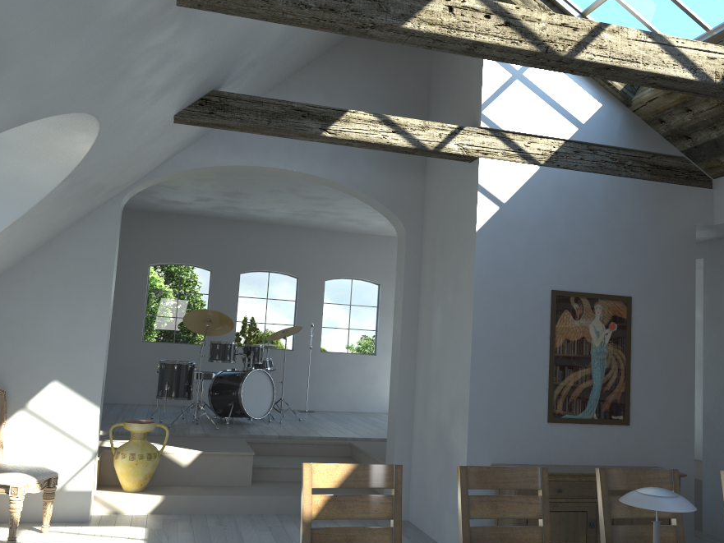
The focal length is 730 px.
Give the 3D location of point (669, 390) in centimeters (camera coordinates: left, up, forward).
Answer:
(-255, -99, 602)

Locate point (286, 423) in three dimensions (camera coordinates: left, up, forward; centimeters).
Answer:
(98, -198, 951)

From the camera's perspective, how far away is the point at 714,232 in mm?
6626

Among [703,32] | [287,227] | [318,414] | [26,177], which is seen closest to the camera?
[26,177]

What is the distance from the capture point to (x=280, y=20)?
3.56 metres

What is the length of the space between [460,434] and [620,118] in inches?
117

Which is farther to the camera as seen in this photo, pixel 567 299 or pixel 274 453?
pixel 274 453

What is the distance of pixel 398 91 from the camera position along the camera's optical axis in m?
7.01

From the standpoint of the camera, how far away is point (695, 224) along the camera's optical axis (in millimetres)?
6233

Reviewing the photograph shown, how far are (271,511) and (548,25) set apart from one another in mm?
4815

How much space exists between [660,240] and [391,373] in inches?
106

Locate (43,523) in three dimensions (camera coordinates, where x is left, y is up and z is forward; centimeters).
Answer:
(242, -191, 558)

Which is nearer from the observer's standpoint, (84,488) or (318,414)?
(84,488)

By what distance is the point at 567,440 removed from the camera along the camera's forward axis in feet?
18.8

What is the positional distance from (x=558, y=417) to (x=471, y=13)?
11.0 feet

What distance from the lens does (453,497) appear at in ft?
18.7

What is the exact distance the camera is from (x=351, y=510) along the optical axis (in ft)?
10.8

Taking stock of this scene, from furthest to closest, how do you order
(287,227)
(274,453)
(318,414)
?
(287,227), (318,414), (274,453)

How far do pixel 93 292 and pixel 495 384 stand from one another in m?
3.39

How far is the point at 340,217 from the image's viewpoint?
35.4 ft

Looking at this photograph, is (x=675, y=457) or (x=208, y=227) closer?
(x=675, y=457)

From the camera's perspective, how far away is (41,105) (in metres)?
3.46

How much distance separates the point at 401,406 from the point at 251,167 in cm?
259
